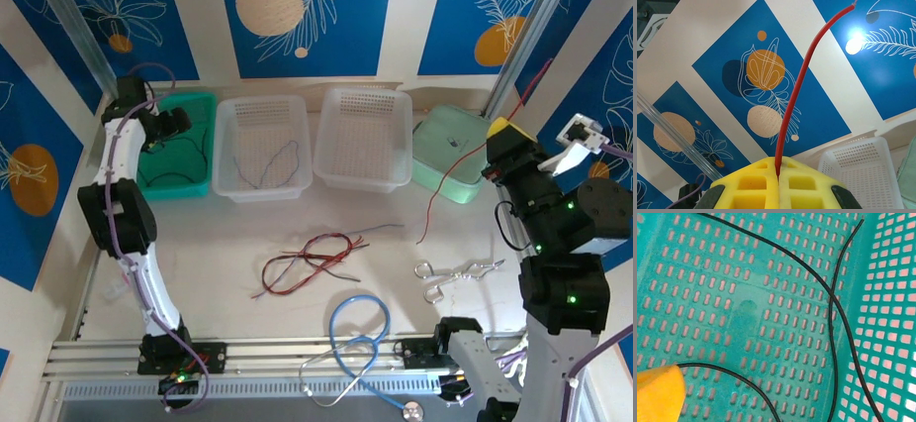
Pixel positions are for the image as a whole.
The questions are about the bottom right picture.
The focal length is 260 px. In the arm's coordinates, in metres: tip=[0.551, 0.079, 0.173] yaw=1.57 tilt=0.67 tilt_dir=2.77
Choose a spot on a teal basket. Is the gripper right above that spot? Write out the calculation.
Teal basket: pixel (913, 289)
Spot straight below the gripper: (765, 347)
Error right in the picture ≈ 0.102 m
Error up in the picture ≈ 0.045 m
Picture right, in the arm's axes = (cos(yaw), sin(yaw)) = (cos(1.57), sin(1.57)) = (0.001, 1.000)
Picture up, in the arm's axes = (-sin(yaw), cos(yaw)) = (-1.000, 0.001)
Move = error right × picture right + error up × picture up = 0.102 × (0.001, 1.000) + 0.045 × (-1.000, 0.001) = (-0.045, 0.102) m
Goal = tip + move = (0.551, 0.079) + (-0.045, 0.102) = (0.506, 0.181) m
Length of the move = √((-0.045)² + 0.102²) = 0.111 m
Lined up (within 0.02 m)? 0.111 ≥ 0.02, so no
